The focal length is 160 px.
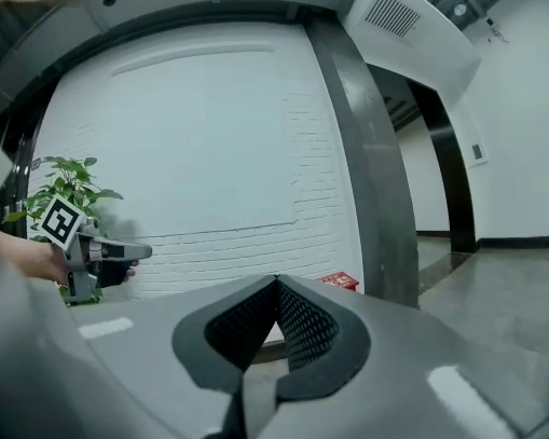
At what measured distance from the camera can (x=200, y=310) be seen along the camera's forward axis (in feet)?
0.224

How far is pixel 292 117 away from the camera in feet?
3.562

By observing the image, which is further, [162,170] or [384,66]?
[384,66]

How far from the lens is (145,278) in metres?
0.963

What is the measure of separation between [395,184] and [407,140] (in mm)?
2856

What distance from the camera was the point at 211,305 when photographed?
73mm

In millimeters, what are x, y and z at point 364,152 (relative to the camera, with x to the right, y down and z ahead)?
(587, -423, 923)

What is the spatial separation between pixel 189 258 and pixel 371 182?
127.1cm

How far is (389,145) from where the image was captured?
0.948 metres

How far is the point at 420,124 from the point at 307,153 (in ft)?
10.024

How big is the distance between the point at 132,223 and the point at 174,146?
0.629m

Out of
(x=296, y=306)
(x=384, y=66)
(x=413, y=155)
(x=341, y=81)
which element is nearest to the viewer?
(x=296, y=306)

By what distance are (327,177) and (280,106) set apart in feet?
2.170

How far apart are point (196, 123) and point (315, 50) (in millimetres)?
1357

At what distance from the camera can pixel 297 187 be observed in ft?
3.585

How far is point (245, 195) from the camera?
1.046 meters

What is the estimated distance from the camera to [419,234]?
2.726 meters

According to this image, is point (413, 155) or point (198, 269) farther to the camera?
point (413, 155)

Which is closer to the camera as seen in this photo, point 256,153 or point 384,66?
point 256,153

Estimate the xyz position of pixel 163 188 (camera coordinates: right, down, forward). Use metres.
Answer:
(-0.758, -0.195, 0.974)

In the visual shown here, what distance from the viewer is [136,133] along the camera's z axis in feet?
3.049

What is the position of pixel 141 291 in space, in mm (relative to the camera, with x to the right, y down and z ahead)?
(-943, 546, 958)

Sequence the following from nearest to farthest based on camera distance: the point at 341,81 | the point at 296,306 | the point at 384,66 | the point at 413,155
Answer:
the point at 296,306 → the point at 341,81 → the point at 384,66 → the point at 413,155
